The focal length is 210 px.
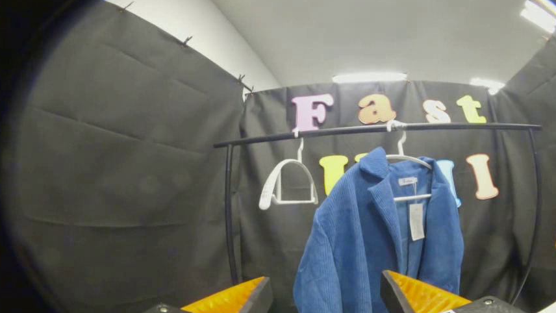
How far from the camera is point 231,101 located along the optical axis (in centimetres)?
159.8

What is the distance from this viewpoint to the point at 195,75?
1.26m

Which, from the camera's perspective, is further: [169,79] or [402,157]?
[169,79]

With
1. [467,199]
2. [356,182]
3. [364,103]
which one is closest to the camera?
[356,182]

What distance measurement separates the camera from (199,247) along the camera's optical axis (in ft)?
3.33

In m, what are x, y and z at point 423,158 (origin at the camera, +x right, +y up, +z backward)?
(0.403, -0.001, -0.477)

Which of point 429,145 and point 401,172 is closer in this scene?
point 401,172

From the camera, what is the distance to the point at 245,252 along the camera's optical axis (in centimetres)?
125.5

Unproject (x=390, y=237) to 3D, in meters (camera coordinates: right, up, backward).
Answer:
(0.213, -0.181, -0.333)

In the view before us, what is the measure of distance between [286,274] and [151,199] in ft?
3.06

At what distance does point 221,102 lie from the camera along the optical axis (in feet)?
4.85

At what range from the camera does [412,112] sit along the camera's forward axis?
117.1 cm

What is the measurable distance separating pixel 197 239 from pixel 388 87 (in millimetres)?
1710

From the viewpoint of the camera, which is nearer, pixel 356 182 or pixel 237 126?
pixel 356 182

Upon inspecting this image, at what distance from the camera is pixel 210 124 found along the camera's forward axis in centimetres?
134.1

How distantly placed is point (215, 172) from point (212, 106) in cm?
51.7

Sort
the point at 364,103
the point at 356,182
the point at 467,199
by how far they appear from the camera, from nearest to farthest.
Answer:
the point at 356,182
the point at 467,199
the point at 364,103

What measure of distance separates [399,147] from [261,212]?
1029 mm

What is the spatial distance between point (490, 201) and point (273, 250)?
1483 millimetres

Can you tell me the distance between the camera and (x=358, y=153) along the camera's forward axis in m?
1.22

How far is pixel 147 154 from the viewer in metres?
0.88

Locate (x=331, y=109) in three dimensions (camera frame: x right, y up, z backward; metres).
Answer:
(0.378, 0.395, -1.442)

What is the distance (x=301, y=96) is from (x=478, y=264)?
6.307 ft
